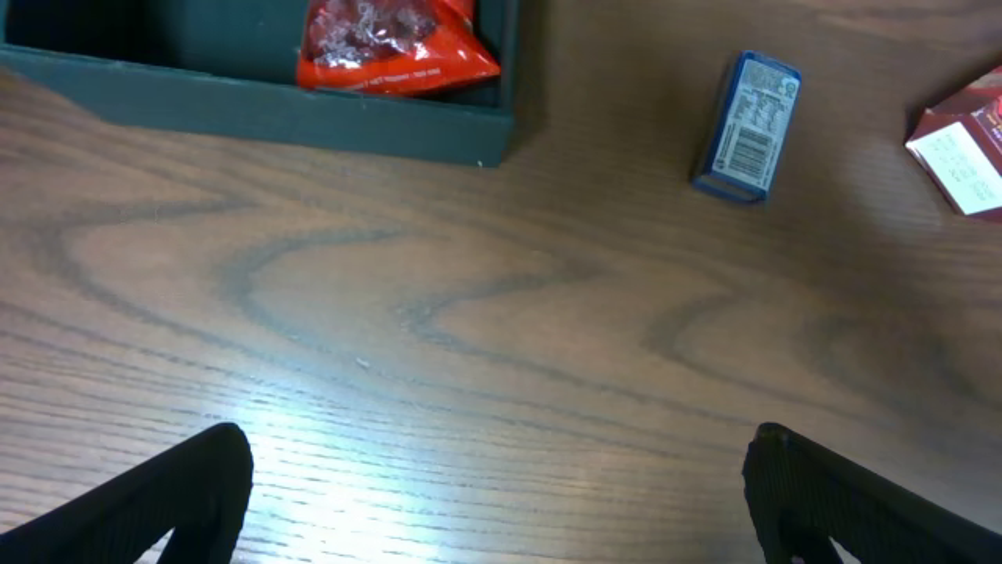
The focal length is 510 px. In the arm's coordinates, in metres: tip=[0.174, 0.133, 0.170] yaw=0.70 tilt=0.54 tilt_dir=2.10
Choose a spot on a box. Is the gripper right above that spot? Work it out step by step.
Box: at (736, 169)
Spot straight below the gripper: (464, 378)
Offset right in the picture ≈ 0.146 m
Offset up in the picture ≈ 0.114 m
Picture right, in the arm's axes = (cos(yaw), sin(yaw)) = (cos(0.70), sin(0.70)) = (0.765, 0.644)
Picture up, in the arm's axes = (-sin(yaw), cos(yaw)) = (-0.644, 0.765)
Move = offset right × picture right + offset up × picture up = 0.146 × (0.765, 0.644) + 0.114 × (-0.644, 0.765) = (0.038, 0.181) m
Target = tip + move = (0.174, 0.133) + (0.038, 0.181) = (0.212, 0.314) m
Distance to move = √(0.038² + 0.181²) = 0.185 m
Lined up (within 0.02 m)? 0.185 ≥ 0.02, so no
